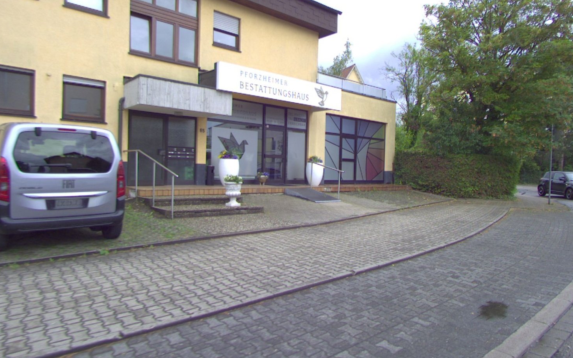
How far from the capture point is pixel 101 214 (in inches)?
234

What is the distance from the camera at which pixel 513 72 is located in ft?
52.4

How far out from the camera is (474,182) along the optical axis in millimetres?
16503

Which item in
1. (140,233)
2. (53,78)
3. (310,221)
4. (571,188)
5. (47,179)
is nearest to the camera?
(47,179)

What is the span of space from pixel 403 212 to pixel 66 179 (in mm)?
8889

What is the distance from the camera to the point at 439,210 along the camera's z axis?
40.3 ft

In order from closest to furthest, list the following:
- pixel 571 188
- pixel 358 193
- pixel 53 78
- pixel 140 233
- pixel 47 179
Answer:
pixel 47 179
pixel 140 233
pixel 53 78
pixel 358 193
pixel 571 188

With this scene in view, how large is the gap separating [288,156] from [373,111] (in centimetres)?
549

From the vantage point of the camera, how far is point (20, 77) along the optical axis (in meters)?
9.29

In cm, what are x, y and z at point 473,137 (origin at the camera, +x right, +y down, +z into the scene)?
(785, -168, 1624)

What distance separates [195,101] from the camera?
10750 mm

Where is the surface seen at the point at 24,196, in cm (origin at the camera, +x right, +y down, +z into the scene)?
(-362, 23, 535)

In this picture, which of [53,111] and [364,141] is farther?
[364,141]

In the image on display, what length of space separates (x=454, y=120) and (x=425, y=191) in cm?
358

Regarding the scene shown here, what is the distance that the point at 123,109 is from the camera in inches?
421

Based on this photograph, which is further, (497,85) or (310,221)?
(497,85)

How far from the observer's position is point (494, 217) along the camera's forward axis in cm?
1113

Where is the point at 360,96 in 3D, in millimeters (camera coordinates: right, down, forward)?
(3342, -3571, 17420)

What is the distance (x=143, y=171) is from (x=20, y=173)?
5976mm

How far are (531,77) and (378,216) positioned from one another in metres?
11.4

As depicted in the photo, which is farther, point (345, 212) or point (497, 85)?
point (497, 85)

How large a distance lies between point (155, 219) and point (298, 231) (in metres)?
2.95

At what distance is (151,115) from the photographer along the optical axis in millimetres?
11342
